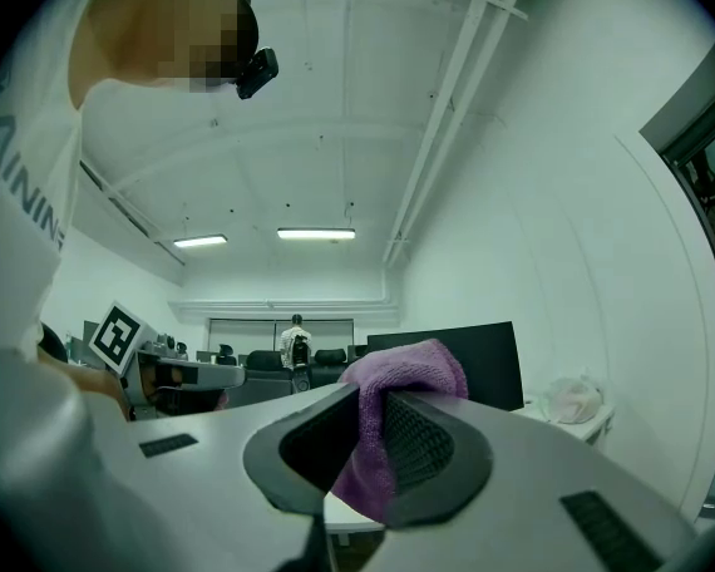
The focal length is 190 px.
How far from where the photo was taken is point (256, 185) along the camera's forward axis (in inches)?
103.07

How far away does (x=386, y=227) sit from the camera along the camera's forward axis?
11.765 ft

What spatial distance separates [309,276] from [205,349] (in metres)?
3.207

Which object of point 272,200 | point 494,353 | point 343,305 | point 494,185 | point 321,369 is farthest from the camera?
point 343,305

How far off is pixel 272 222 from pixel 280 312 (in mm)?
1855

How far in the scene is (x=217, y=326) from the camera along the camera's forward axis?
13.663 ft

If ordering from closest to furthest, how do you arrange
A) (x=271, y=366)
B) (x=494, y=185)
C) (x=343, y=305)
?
1. (x=494, y=185)
2. (x=271, y=366)
3. (x=343, y=305)

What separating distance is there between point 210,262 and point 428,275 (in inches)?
202.51

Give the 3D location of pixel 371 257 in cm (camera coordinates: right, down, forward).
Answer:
(33.3, -66.3, 439.4)

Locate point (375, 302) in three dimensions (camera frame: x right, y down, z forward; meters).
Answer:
(0.363, 0.340, 3.778)

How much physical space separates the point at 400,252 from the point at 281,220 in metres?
2.495

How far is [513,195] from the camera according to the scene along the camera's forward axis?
3.403ft

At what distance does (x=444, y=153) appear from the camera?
149.5 centimetres

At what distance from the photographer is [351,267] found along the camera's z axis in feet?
14.120

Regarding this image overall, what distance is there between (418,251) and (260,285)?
346.2 centimetres

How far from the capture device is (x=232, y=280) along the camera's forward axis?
4155 millimetres

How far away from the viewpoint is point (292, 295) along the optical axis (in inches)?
160.81

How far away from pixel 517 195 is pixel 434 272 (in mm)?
1578

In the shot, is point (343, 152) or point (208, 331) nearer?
point (343, 152)

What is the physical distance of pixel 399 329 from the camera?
4096 millimetres

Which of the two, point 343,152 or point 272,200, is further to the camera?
point 272,200

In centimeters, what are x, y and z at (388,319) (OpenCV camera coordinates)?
(68.6, 74.7, 417.3)

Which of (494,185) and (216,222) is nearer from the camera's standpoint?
(494,185)
